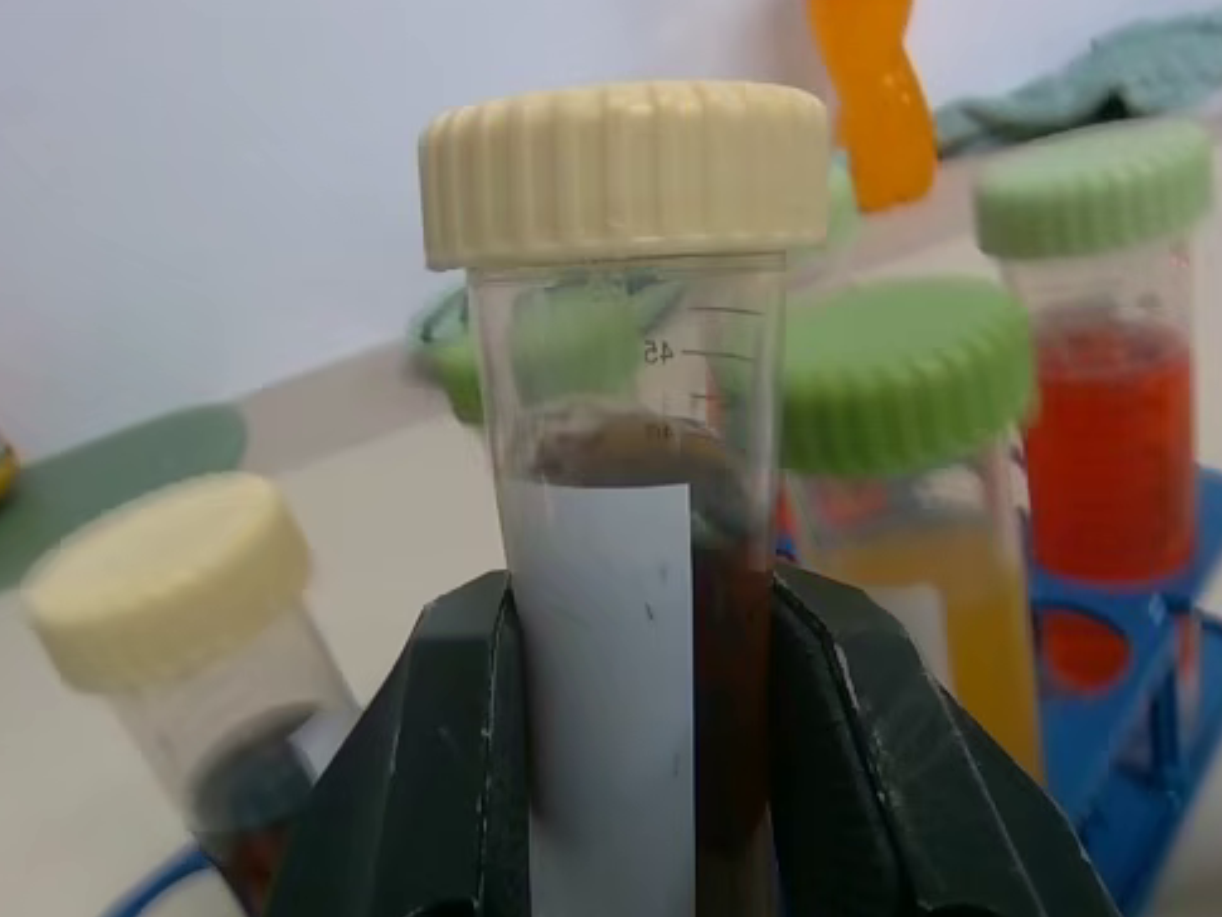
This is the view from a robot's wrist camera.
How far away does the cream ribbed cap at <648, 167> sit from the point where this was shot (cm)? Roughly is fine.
Approx. 7 cm.
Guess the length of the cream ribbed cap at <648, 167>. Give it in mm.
Approx. 32 mm.
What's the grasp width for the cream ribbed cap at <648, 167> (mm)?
Approx. 12 mm.
